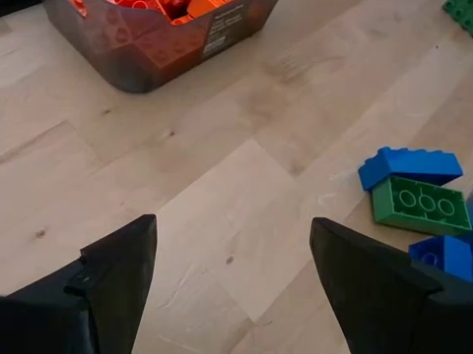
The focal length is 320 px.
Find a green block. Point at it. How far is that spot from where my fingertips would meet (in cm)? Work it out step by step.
Where the fingertips would meet: at (234, 236), depth ≈ 11.0 cm
Green block: at (421, 206), depth ≈ 23.6 cm
Ahead = object depth - fingertip depth = 23.6 - 11.0 = 12.6 cm
Right of the fingertips ≈ 15.1 cm
Down from the fingertips ≈ 0.0 cm
Total distance = sqrt(ahead^2 + right^2 + down^2) = sqrt(12.6^2 + 15.1^2 + 0.0^2) = 19.7 cm
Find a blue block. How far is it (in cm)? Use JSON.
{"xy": [432, 167], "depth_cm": 24.0}
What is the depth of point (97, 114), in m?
0.241
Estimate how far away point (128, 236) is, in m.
0.088
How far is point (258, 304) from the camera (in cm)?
20.3
